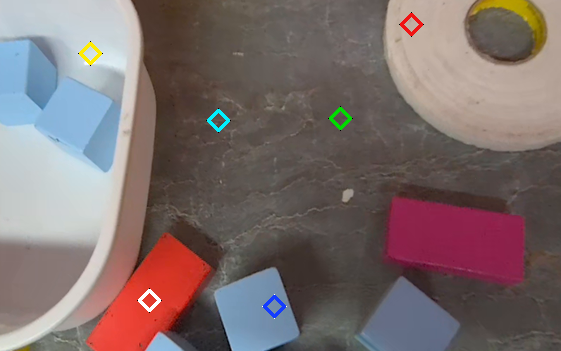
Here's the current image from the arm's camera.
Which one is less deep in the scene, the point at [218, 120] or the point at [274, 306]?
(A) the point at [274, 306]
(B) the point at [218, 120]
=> (A)
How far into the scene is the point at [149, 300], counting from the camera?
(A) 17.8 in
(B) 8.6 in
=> (B)
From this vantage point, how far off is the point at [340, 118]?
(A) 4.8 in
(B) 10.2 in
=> (B)
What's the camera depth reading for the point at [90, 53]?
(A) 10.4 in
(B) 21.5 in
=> (A)
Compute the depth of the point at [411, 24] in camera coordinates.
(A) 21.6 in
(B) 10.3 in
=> (B)
